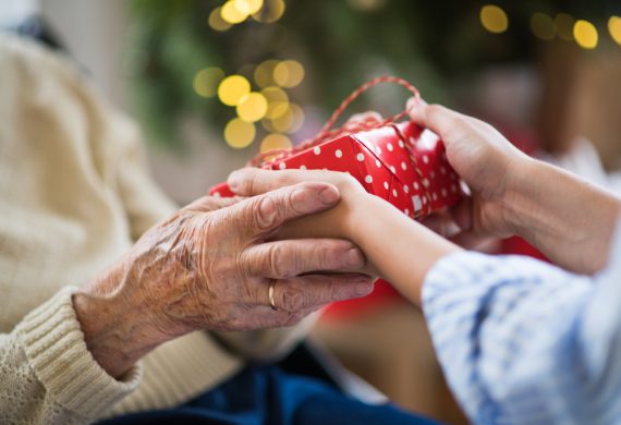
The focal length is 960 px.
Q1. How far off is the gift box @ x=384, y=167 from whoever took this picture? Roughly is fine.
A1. 0.65 m

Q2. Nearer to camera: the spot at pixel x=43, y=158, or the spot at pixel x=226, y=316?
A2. the spot at pixel x=226, y=316

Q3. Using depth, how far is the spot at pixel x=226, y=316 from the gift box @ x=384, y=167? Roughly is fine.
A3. 0.15 m

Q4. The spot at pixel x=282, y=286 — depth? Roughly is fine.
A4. 0.62 m

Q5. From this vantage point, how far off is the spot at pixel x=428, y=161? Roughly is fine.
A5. 0.70 m

